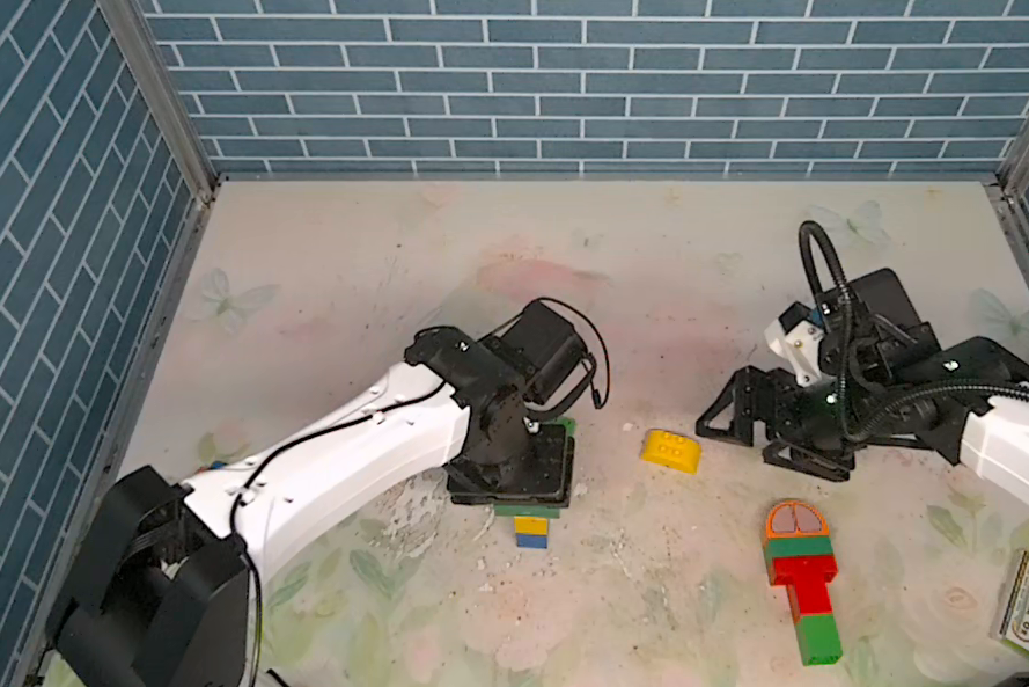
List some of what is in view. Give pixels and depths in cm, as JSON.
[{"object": "small red lego brick", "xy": [810, 589], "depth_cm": 84.9}, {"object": "small green lego brick", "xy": [820, 635], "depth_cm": 83.0}, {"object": "long red lego brick", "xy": [788, 569], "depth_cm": 86.8}, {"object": "orange round lego piece", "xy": [787, 518], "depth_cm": 88.3}, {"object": "long green lego brick", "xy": [789, 547], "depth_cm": 87.7}, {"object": "yellow rounded lego brick", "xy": [676, 452], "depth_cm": 94.6}]
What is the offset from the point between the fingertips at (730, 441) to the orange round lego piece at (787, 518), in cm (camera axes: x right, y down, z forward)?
7.2, 9.6, 7.4
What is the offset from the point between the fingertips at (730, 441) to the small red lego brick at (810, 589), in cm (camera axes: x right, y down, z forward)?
8.7, 15.5, 4.0
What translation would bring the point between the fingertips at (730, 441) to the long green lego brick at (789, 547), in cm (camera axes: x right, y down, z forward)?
7.3, 12.3, 6.8
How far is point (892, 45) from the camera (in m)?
1.101
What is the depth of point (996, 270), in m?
1.174
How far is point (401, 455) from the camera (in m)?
0.541
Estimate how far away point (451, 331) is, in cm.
62.7
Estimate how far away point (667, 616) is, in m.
0.852
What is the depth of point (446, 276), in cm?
112.0
